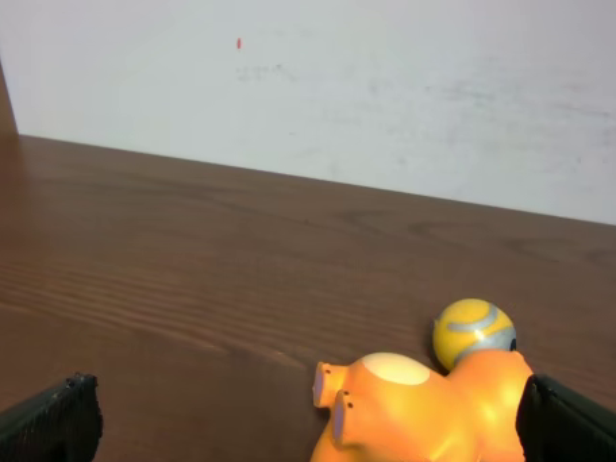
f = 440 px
distance from camera to the yellow ball	12 inches
fingertips to the orange toy animal	6 inches
the yellow ball L/R	right
